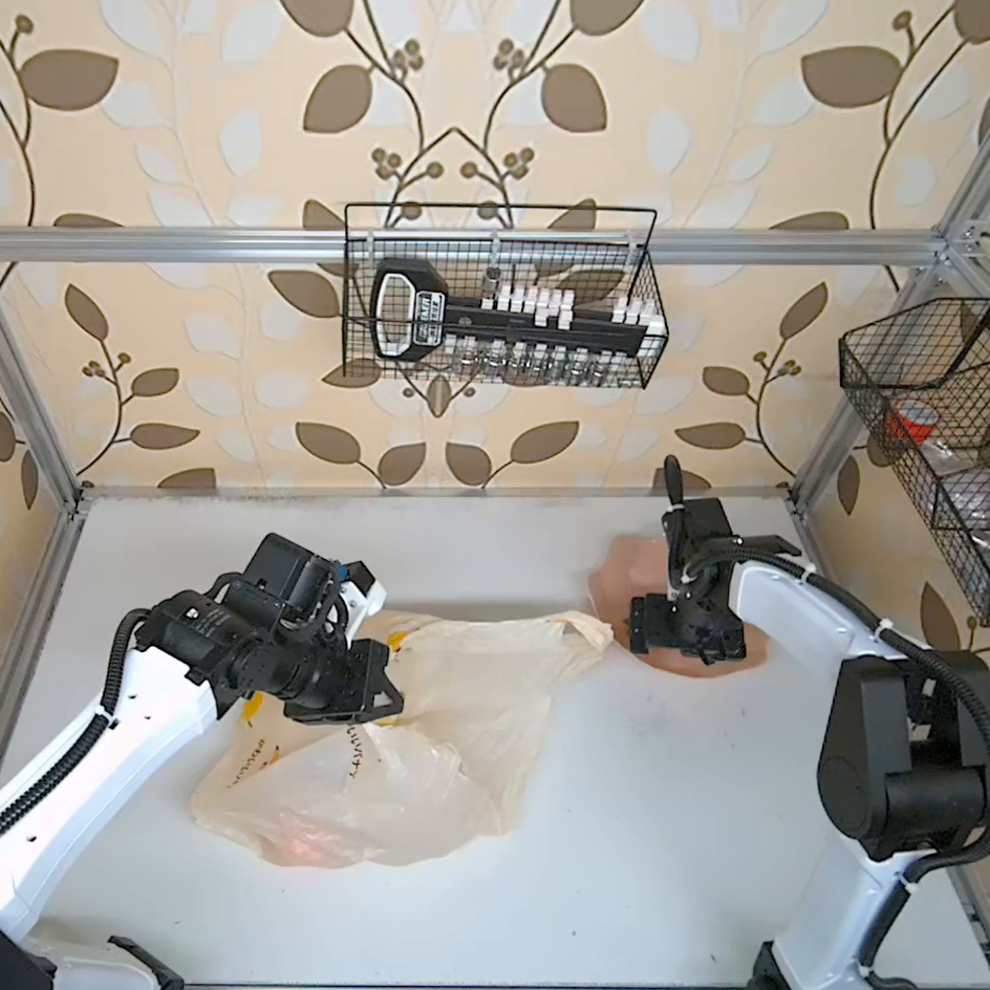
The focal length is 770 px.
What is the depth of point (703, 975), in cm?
80.1
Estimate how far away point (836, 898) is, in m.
0.584
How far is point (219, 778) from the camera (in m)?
0.865
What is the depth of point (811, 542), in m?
1.221
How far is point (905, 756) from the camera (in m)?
0.514
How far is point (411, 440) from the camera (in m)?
1.173
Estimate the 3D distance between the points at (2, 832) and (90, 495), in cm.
92.5
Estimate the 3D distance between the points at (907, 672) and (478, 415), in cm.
71.4
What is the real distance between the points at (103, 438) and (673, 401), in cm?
86.2
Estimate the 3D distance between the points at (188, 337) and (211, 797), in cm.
60.8
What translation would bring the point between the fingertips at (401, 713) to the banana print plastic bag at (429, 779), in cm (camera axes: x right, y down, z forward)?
2.6, 5.8, -2.1
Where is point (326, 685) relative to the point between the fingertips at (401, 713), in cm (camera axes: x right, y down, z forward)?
-6.4, -4.1, -9.7
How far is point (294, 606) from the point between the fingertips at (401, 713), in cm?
19.3
